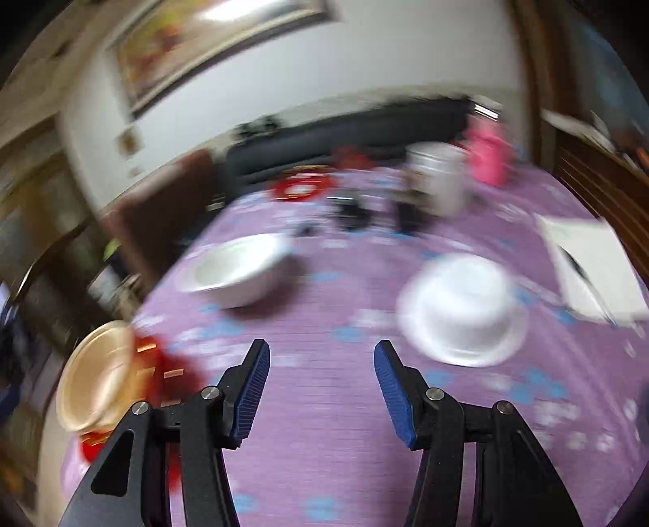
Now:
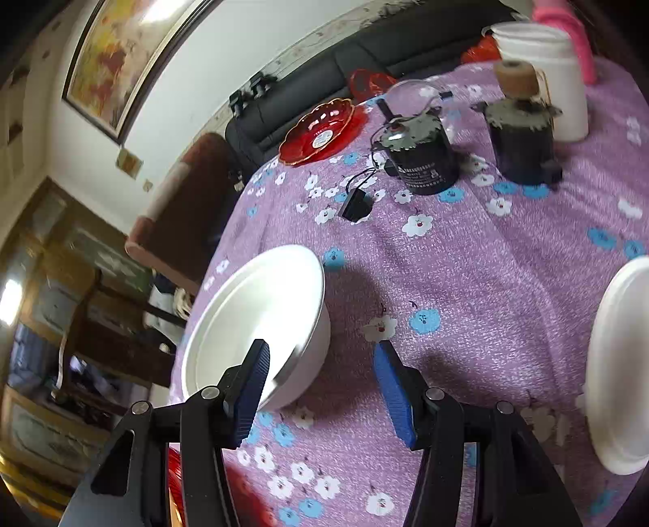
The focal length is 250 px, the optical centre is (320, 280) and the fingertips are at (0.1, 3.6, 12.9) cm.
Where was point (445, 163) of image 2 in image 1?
[362, 217]
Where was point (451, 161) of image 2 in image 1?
[367, 217]
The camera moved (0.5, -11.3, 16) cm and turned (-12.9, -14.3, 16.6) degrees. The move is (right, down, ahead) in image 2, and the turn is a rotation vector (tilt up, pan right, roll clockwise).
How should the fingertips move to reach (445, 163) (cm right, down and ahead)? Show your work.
Match in image 1: (362, 217)
Lens distortion: too large to triangulate
Depth by eye ≈ 17.0 cm
Right of the camera ≈ 10.3 cm
Down from the camera ≈ -9.6 cm
Offset = (right, down, depth) − fingertips = (10.3, -9.6, 17.0) − (0.1, 3.6, 12.9) = (10.2, -13.2, 4.1) cm
Between the fingers? no
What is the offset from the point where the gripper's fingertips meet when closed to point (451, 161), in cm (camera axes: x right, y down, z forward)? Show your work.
Match in image 1: (367, 217)
Lens distortion: too large to triangulate
Depth by eye ≈ 17.2 cm
Right of the camera ≈ 11.1 cm
Down from the camera ≈ -10.1 cm
Offset = (right, down, depth) − fingertips = (11.1, -10.1, 17.2) − (0.1, 3.6, 12.9) = (11.0, -13.7, 4.3) cm
Between the fingers? no
